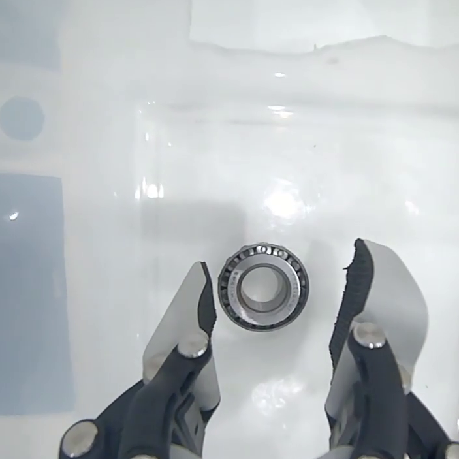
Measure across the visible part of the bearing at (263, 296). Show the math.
Physical size ≈ 3.7 cm
Edges: (263, 243), (263, 331)
Size in pixels = 331 − 243 = 88 px
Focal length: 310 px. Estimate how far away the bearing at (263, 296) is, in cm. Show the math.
Distance = focal length × physical size / size in pixels = 310 × 3.7 / 88 = 13.0 cm
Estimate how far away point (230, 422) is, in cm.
15.5
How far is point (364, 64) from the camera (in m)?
0.13
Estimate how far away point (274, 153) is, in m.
0.14
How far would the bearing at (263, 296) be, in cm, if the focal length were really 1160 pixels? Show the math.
Distance = focal length × physical size / size in pixels = 1160 × 3.7 / 88 = 48.8 cm
